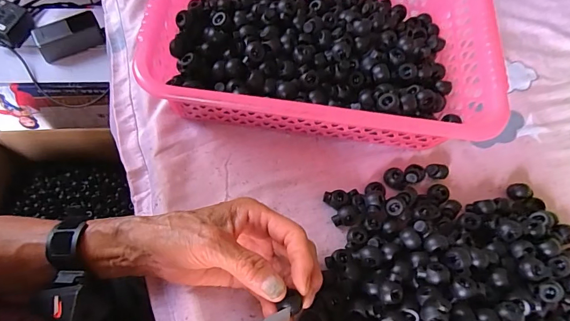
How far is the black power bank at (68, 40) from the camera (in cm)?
78.4
